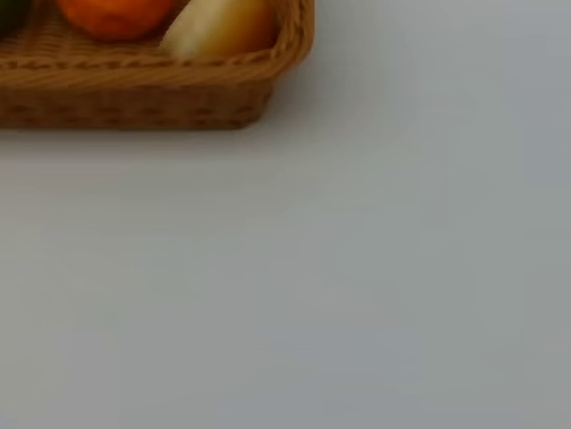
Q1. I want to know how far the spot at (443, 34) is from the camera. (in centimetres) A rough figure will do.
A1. 62

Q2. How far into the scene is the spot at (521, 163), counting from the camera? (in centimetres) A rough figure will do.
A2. 53

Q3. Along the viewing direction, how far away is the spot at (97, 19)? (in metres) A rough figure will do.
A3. 0.56

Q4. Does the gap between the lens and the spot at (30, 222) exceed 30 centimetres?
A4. Yes.

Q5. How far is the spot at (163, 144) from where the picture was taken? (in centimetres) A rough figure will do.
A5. 55

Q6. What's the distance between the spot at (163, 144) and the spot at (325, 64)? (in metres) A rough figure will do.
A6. 0.12

